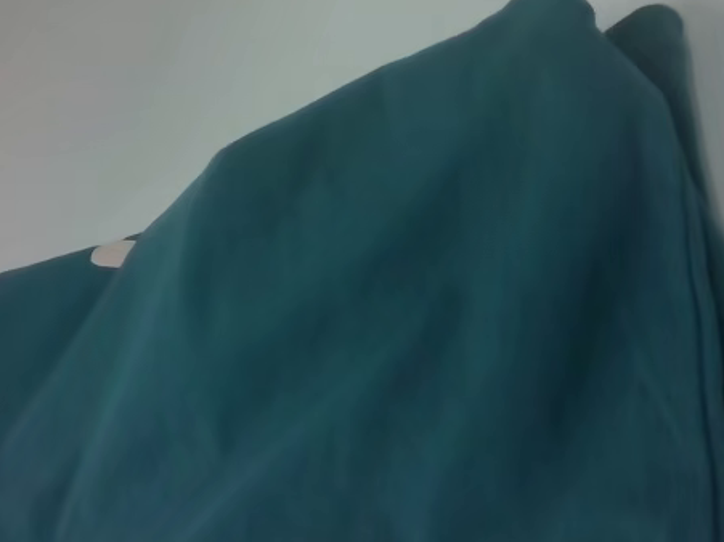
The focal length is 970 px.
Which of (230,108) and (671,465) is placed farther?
(230,108)

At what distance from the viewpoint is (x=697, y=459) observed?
229mm

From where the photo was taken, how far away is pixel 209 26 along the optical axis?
0.519 metres

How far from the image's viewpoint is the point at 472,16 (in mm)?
384

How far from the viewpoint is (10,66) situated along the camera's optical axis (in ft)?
2.188

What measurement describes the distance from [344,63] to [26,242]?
201mm

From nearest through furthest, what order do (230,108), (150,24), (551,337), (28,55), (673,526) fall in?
(673,526)
(551,337)
(230,108)
(150,24)
(28,55)

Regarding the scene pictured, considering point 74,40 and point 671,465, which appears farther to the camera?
point 74,40

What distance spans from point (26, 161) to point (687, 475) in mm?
444

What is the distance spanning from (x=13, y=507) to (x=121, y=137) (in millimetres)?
211

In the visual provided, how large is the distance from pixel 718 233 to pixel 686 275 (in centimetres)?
1.9

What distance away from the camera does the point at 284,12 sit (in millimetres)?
477

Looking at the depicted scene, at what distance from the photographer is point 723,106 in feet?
0.949

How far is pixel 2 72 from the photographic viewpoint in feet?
2.197

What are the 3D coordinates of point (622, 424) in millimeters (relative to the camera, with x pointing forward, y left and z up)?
(243, -64, -38)

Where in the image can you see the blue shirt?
(402, 390)

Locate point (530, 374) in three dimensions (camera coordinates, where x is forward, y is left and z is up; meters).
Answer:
(0.256, -0.044, -0.027)

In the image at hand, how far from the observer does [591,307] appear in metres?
0.262
